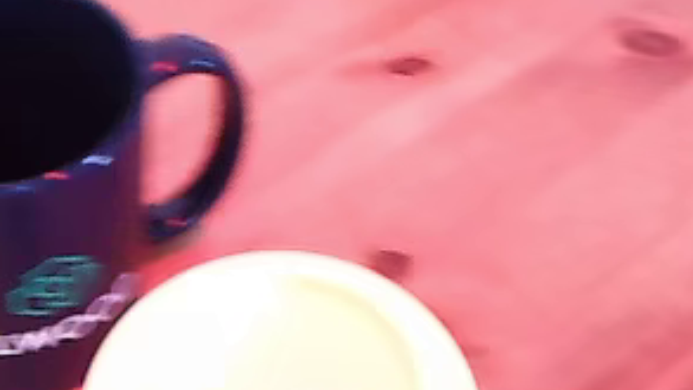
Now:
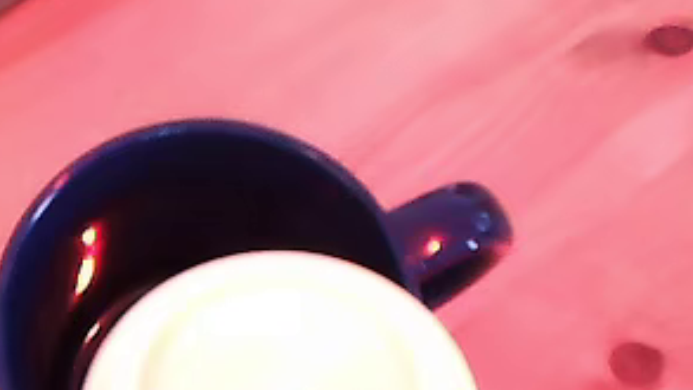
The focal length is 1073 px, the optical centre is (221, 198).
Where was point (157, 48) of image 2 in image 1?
hidden
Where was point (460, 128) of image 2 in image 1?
hidden
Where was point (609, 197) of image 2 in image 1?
[363, 159]
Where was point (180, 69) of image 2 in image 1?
hidden
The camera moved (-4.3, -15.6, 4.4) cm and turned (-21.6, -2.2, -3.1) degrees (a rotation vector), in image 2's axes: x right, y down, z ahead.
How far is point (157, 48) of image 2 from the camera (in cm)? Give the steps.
Match in image 1: hidden, so can't triangulate
Estimated depth: about 32.6 cm
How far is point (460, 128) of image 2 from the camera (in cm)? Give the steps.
Match in image 1: hidden, so can't triangulate
Estimated depth: about 32.4 cm
